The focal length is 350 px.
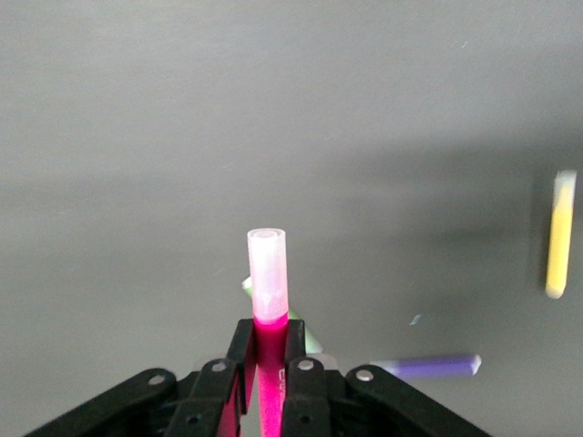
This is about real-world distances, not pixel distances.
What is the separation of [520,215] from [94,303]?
0.490 m

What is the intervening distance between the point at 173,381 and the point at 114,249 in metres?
0.328

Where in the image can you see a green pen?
[310, 337]

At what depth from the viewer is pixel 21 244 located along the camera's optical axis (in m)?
0.399

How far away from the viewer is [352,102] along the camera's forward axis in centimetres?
32.2

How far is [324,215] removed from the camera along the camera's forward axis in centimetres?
36.7

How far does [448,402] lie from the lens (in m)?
0.458

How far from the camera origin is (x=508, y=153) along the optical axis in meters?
0.333

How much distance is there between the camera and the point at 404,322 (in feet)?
1.357

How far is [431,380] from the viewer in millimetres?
445

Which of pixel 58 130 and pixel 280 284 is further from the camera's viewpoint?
pixel 58 130

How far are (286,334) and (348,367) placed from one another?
33.1cm

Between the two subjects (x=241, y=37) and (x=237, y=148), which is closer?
(x=241, y=37)

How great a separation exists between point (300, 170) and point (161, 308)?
238 mm

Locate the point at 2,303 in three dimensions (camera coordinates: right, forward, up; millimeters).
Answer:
(-361, 433, -101)

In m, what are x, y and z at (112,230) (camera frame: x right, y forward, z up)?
(-0.200, 0.386, -0.009)

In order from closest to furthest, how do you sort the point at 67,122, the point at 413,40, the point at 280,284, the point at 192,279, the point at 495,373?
the point at 280,284 < the point at 413,40 < the point at 67,122 < the point at 192,279 < the point at 495,373

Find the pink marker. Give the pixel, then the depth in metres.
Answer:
[268, 272], 0.144 metres

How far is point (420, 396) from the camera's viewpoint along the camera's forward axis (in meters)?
0.100
